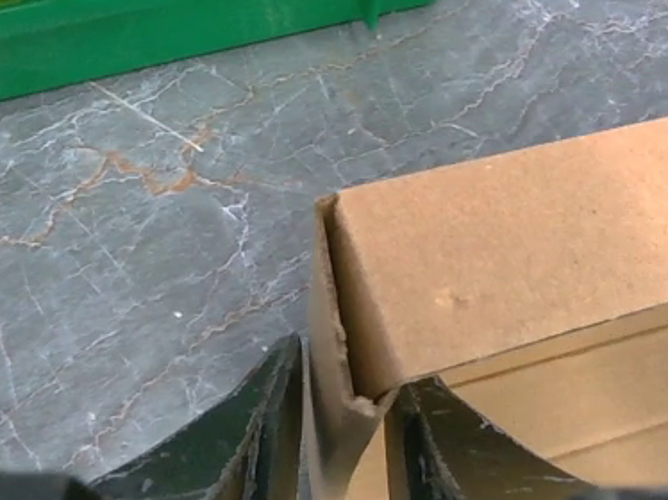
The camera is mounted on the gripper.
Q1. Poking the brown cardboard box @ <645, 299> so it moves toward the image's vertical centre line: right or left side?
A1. Right

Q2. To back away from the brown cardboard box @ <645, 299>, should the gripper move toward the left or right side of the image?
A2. Left

